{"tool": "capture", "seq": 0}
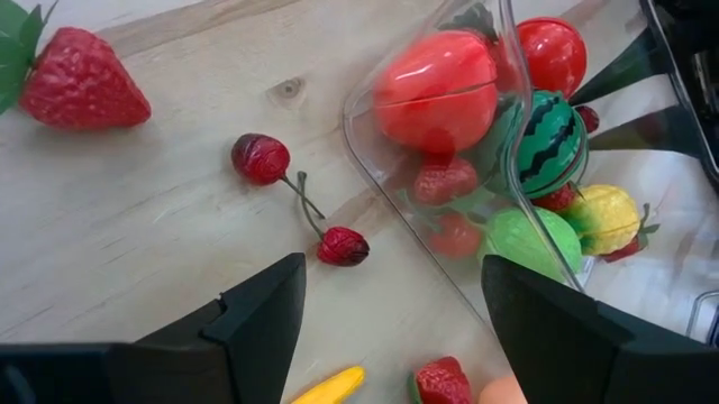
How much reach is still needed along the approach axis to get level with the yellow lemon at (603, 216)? 12.4 centimetres
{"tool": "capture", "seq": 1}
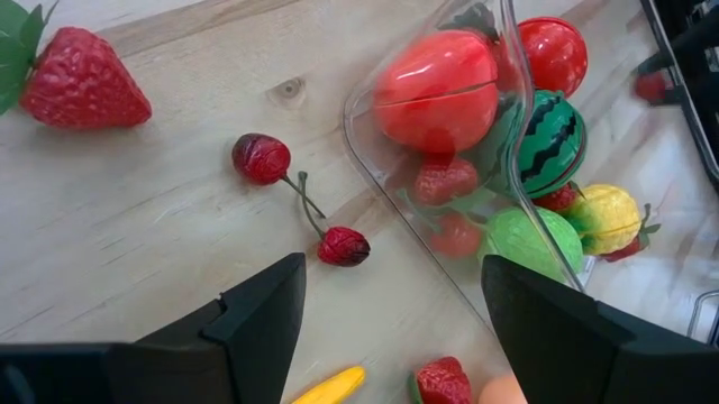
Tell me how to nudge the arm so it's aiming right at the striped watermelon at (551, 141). 8.2 centimetres right; 2.4 centimetres up
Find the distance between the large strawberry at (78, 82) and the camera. 10.6 centimetres
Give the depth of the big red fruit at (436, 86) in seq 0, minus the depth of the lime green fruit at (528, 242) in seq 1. -3.2 centimetres
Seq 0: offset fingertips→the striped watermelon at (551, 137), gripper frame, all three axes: 8.2 centimetres right; 2.6 centimetres up; 8.1 centimetres forward
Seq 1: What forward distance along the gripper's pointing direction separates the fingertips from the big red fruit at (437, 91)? 6.8 centimetres
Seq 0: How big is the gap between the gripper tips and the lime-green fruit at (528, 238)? 11.0 centimetres
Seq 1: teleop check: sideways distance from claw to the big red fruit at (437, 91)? 2.2 centimetres right
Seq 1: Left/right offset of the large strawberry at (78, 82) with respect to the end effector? 9.4 centimetres left
